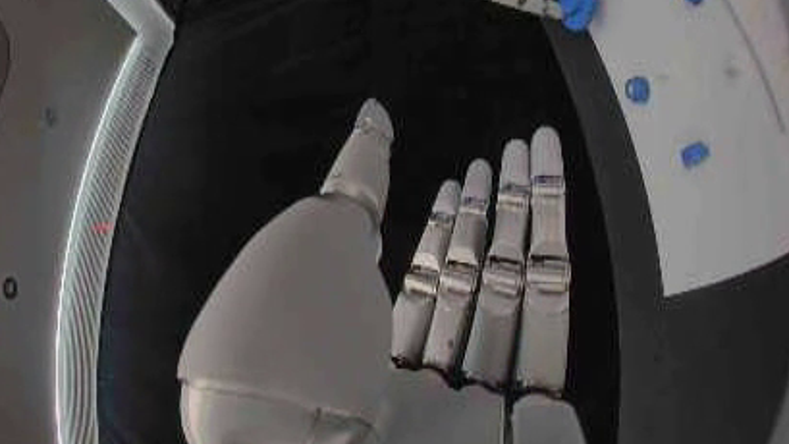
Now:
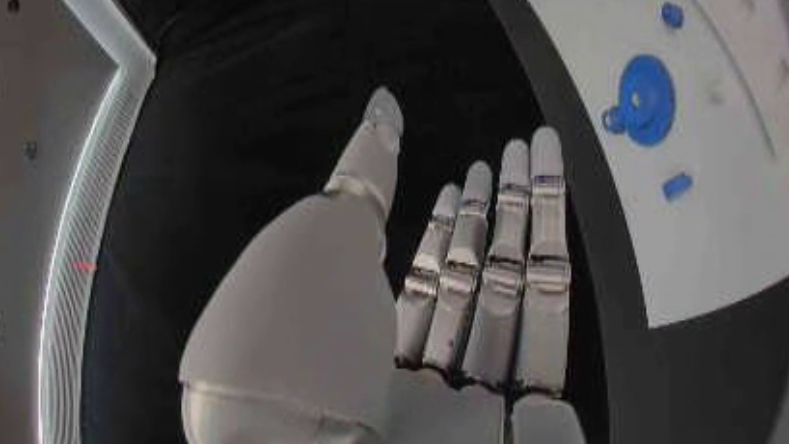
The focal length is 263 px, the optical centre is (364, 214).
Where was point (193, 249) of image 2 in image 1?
[212, 210]
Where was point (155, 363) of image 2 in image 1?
[172, 322]
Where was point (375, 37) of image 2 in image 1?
[397, 4]
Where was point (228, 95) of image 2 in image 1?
[248, 59]
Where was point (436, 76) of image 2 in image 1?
[459, 44]
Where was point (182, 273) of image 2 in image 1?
[201, 233]
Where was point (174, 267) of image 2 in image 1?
[193, 227]
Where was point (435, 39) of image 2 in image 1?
[457, 8]
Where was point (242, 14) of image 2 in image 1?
out of view
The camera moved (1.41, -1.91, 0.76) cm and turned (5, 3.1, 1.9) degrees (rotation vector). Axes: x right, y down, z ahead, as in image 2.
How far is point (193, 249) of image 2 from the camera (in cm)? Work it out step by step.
Match in image 1: (212, 210)
Lens distortion: too large to triangulate
Depth ≈ 75.5 cm
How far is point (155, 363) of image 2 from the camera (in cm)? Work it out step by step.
Match in image 1: (172, 322)
Lens distortion: too large to triangulate
Depth ≈ 64.1 cm
